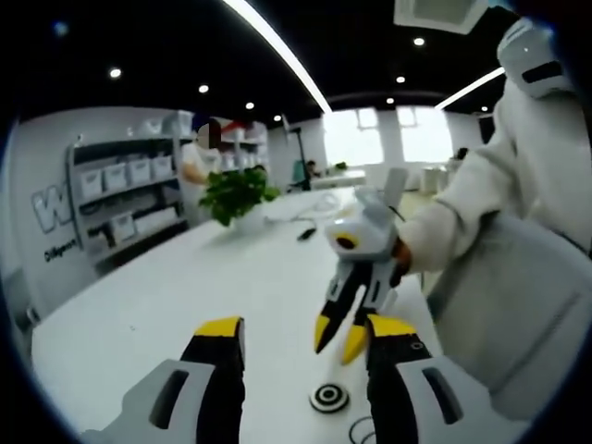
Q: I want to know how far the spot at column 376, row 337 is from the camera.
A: 78 millimetres
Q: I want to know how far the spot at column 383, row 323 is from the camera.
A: 89 millimetres
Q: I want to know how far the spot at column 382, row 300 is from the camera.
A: 187 millimetres
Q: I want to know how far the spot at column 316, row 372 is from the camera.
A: 208 millimetres
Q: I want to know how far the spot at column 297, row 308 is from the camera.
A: 349 millimetres
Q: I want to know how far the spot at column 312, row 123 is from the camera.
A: 4969 millimetres
